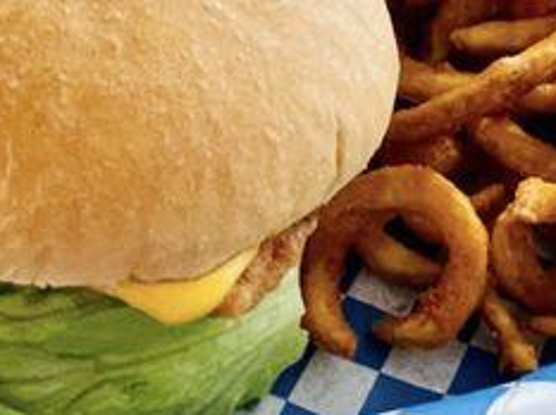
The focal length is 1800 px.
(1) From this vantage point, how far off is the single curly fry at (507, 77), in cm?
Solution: about 32.8 cm
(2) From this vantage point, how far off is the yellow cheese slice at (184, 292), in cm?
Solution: about 27.8 cm
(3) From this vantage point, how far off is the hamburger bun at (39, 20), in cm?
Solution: about 26.7 cm
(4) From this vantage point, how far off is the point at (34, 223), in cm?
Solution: about 26.2 cm
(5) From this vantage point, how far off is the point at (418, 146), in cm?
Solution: about 33.9 cm
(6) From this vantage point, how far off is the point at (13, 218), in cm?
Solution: about 26.2 cm
